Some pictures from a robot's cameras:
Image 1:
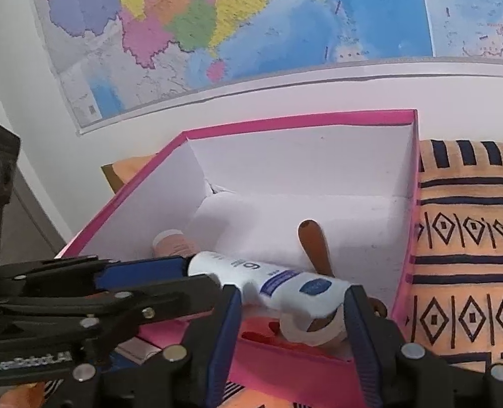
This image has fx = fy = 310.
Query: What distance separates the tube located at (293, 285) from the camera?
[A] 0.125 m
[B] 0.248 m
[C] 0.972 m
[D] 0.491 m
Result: A
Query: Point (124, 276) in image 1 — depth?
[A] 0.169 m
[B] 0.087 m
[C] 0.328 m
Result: A
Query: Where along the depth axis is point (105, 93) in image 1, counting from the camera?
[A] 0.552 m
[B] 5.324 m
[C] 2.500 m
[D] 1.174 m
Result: A
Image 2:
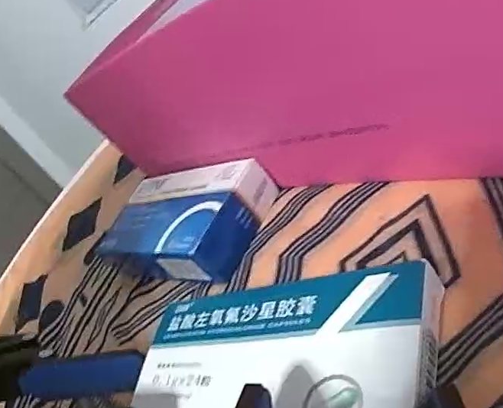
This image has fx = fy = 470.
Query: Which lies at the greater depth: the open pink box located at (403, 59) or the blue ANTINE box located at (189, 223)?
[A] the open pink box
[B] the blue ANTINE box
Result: B
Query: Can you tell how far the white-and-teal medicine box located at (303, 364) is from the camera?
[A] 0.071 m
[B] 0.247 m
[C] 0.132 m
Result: C
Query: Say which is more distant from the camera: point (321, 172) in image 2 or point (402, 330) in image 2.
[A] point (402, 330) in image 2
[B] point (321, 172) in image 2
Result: B
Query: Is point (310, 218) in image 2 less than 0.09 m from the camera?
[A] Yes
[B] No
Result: B
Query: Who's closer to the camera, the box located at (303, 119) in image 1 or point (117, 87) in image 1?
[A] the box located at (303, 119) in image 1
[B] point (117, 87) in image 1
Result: A
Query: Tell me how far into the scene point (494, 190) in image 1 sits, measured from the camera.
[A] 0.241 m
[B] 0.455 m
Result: A
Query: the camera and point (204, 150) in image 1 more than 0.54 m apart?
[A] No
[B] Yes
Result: A
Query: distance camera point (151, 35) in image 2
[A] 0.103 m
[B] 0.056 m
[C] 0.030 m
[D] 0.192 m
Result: D
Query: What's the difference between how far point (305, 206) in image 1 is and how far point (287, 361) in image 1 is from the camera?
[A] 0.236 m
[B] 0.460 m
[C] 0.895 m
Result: A
